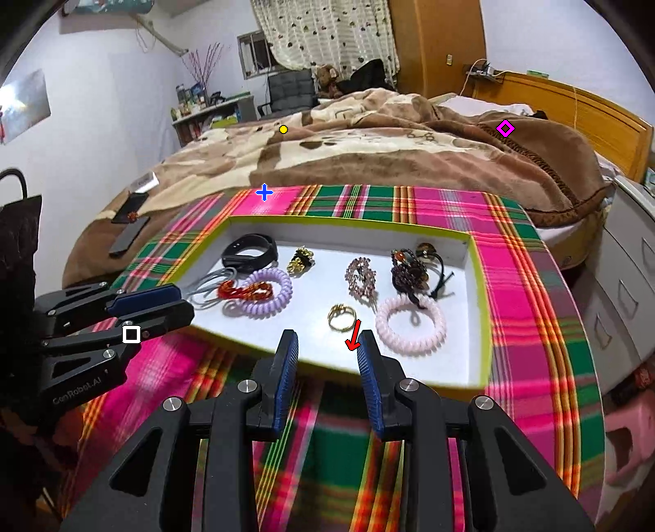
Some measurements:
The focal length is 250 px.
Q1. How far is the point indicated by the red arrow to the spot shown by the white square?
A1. Estimated: 15.1cm.

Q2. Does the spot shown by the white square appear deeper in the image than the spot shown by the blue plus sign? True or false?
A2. false

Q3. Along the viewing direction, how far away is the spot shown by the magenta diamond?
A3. 59.3cm.

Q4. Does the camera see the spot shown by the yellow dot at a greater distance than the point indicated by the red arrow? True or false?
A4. true

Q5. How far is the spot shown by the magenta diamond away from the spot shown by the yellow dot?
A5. Somewhere around 88.7cm.

